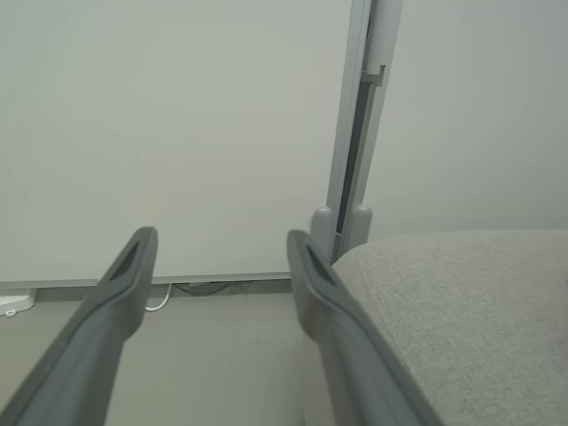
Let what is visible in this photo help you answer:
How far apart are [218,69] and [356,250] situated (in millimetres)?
359

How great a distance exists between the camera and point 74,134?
53.1 centimetres

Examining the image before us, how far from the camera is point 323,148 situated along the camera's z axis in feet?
2.080

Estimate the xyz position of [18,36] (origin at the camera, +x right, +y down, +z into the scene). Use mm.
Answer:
(-410, -278, 448)

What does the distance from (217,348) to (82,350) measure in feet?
2.122

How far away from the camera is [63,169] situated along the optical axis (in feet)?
1.817

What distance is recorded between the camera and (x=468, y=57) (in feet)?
1.973

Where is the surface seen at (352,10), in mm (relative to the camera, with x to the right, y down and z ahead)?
(104, -312, 535)

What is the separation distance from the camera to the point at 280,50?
1.771ft

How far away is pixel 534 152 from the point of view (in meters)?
0.713

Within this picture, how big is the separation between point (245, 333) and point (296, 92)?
19.11 inches

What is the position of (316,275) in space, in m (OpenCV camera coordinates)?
(0.008, 0.016, 0.089)

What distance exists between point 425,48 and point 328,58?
15.9 cm

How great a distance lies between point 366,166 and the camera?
66.8 centimetres

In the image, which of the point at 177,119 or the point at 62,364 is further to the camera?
the point at 177,119

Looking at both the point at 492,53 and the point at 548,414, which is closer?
the point at 548,414

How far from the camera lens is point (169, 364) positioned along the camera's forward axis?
0.603m

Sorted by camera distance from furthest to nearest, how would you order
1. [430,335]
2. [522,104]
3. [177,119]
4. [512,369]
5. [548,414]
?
[522,104] → [177,119] → [430,335] → [512,369] → [548,414]

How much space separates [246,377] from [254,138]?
17.30 inches

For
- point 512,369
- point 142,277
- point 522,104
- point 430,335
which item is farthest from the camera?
point 522,104

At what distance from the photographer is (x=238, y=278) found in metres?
0.742

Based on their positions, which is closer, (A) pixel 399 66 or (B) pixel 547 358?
(B) pixel 547 358

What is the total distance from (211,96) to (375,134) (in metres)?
0.302
